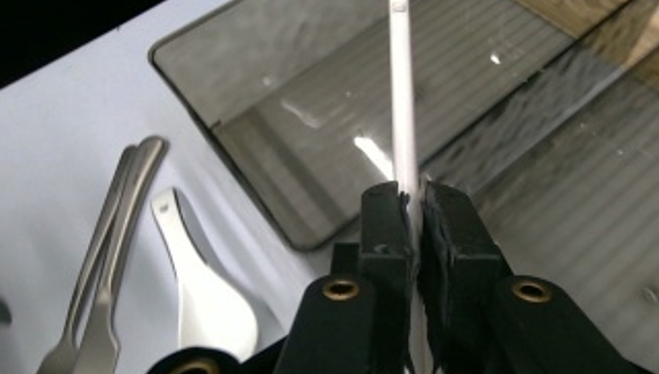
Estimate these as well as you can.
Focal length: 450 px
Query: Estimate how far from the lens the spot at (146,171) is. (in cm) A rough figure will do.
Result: 31 cm
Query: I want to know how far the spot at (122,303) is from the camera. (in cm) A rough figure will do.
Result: 27 cm
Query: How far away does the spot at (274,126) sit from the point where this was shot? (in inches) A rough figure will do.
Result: 12 in
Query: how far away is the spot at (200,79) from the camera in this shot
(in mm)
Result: 283 mm
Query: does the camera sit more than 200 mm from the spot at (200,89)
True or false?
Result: True
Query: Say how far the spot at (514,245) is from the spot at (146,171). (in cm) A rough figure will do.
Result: 24 cm
